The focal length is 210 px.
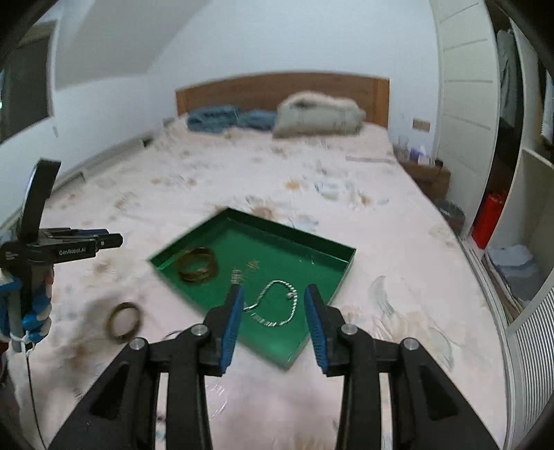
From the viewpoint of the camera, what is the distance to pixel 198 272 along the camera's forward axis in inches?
13.63

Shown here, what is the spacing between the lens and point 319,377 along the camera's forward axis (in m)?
0.20

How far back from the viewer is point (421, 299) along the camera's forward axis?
0.27 metres

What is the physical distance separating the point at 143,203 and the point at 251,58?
1.54 m

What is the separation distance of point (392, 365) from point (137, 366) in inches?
3.78

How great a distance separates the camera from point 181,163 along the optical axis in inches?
37.77

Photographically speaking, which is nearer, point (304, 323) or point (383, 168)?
point (304, 323)

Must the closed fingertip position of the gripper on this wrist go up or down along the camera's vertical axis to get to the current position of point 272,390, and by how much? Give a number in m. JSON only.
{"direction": "down", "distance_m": 0.144}

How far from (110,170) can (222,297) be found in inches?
51.99

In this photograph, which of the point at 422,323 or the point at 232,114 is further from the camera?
the point at 232,114

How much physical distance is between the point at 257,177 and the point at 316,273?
0.46 meters

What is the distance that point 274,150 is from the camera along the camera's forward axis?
1.01 m

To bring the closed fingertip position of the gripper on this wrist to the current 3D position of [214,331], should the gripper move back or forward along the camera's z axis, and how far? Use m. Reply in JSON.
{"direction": "back", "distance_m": 0.050}

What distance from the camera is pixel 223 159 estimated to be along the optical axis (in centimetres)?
93.0

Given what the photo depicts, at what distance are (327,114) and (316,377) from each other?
123.3cm

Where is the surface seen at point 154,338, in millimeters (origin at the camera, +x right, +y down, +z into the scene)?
(-175, 154, 246)

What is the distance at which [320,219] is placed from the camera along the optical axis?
474mm

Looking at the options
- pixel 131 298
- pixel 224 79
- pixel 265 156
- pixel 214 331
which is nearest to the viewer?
pixel 214 331

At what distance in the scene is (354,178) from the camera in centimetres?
68.3

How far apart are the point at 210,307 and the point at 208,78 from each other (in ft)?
6.47

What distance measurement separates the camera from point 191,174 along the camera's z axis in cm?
79.1

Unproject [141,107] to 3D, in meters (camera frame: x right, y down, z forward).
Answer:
(-1.418, -1.340, 1.653)

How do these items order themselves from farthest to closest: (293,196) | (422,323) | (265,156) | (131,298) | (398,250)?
(265,156) > (293,196) > (398,250) > (131,298) > (422,323)

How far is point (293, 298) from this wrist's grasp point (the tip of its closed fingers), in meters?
0.19

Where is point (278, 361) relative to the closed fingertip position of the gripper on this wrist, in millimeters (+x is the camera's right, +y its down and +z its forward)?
(3, 108, 80)

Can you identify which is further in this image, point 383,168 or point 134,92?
point 134,92

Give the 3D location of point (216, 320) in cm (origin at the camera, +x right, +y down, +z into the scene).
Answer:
(-2.6, 3.9, 8.7)
